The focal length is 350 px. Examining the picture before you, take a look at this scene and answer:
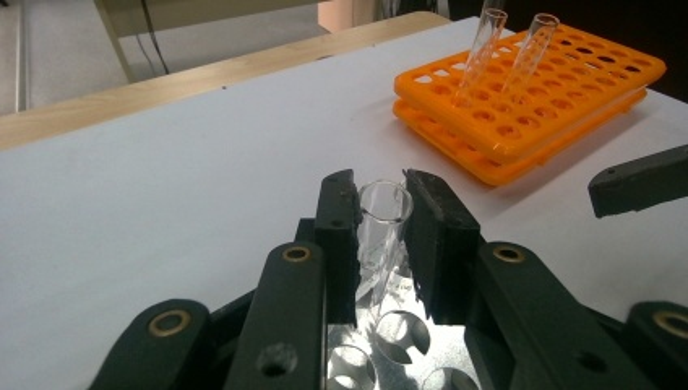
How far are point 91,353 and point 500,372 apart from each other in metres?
0.204

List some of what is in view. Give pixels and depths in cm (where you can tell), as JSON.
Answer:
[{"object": "clear glass test tube", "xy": [382, 244]}, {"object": "orange rack", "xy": [568, 90], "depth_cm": 28.9}]

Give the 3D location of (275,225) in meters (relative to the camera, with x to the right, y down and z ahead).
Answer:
(-0.046, 0.022, 0.244)

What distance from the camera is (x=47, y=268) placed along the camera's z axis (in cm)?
21.5

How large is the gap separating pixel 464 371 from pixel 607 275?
0.613 feet

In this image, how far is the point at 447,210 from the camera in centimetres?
8.3

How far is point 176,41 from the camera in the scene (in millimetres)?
2008

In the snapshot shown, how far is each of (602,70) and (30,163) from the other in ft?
1.626

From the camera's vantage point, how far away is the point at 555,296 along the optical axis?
2.38 inches

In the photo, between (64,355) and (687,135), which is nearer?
(64,355)

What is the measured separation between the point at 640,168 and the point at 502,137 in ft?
0.314

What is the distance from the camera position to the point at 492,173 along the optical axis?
0.256 meters

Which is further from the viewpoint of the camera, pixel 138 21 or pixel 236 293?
pixel 138 21

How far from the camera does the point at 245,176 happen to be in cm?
27.7

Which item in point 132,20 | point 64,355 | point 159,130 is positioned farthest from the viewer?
point 132,20

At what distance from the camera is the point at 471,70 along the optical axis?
257 millimetres

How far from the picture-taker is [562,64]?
33.2cm

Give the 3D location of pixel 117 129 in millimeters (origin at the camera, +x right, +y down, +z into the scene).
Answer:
(-203, -59, 316)
